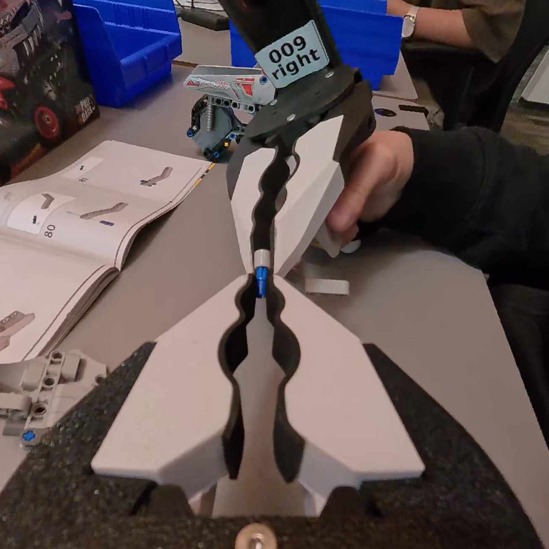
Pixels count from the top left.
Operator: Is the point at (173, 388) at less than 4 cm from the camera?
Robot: no
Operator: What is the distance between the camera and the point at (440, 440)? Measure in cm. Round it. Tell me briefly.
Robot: It's roughly 7 cm from the lens.
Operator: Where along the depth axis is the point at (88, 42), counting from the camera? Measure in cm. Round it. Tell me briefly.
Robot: It's about 42 cm away.
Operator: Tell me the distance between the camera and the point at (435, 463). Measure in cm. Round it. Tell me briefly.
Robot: The point at (435, 463) sits about 6 cm away.
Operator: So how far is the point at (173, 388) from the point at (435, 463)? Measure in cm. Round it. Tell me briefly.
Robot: approx 6 cm
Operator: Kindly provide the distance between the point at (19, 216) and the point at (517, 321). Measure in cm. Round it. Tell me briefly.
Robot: About 39 cm apart.
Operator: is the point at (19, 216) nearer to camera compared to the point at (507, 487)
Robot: no
